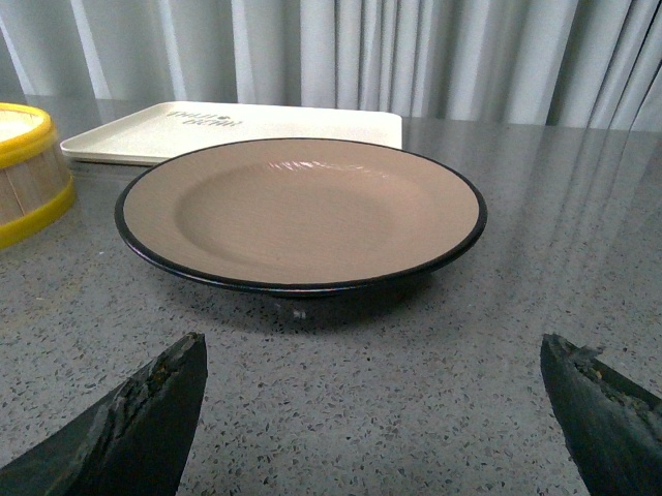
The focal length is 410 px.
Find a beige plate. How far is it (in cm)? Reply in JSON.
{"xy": [299, 212], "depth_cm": 29.9}
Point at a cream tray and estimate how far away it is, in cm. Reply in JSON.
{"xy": [146, 129], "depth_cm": 57.1}
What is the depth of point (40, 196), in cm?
30.7
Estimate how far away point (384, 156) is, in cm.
32.5
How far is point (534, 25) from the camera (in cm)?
59.8
